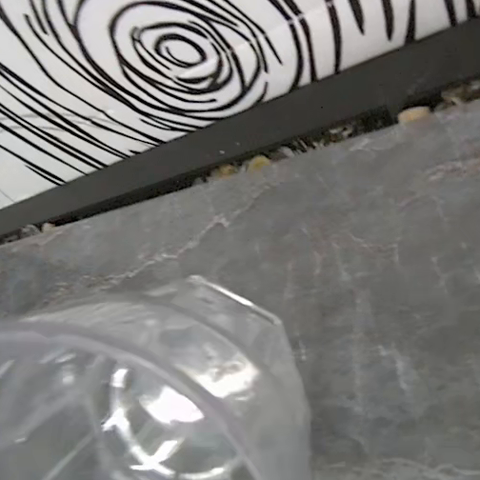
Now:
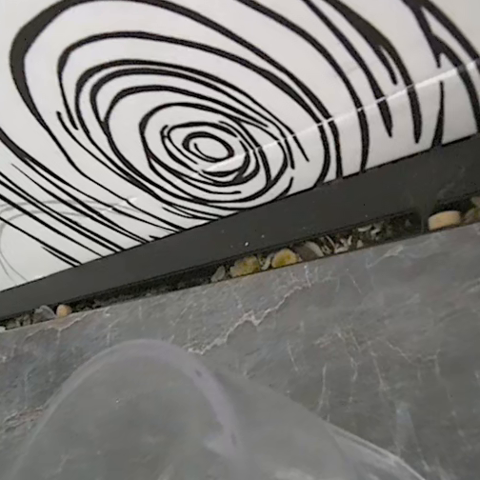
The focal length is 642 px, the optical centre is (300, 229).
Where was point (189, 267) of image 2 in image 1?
[168, 178]
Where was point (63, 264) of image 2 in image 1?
[47, 183]
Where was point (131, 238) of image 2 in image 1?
[112, 153]
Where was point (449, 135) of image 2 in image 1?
[421, 30]
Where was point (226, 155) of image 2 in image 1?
[198, 60]
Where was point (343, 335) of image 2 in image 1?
[308, 230]
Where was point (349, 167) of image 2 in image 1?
[322, 69]
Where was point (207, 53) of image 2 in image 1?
out of view
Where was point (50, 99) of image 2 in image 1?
[17, 0]
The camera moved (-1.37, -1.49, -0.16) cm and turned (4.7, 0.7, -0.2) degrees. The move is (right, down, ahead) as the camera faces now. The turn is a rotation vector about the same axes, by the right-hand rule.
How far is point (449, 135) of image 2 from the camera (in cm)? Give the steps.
Same point in image 1: (421, 30)
Lens distortion: small, but non-square pixels can throw off triangulation
Depth by eye ≈ 23.3 cm
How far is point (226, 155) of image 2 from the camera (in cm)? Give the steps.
Same point in image 1: (198, 60)
Lens distortion: small, but non-square pixels can throw off triangulation
Depth by eye ≈ 27.4 cm
